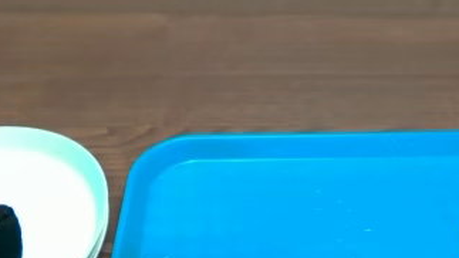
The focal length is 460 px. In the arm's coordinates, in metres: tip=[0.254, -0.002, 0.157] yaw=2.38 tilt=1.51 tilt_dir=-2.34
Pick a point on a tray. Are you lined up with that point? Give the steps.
Tray: pixel (286, 227)
Going straight down, the gripper lands: below the picture
Gap right in the picture ≈ 0.037 m
Gap up in the picture ≈ 0.146 m
Picture right, in the arm's axes = (cos(yaw), sin(yaw)) = (cos(2.38), sin(2.38)) = (-0.724, 0.690)
Picture up, in the arm's axes = (-sin(yaw), cos(yaw)) = (-0.690, -0.724)
Move = gap right × picture right + gap up × picture up = 0.037 × (-0.724, 0.690) + 0.146 × (-0.690, -0.724) = (-0.128, -0.080) m
Target = tip + move = (0.254, -0.002) + (-0.128, -0.080) = (0.126, -0.082) m
Distance to move = √((-0.128)² + (-0.080)²) = 0.151 m
Lined up (within 0.02 m)? 0.151 ≥ 0.02, so no
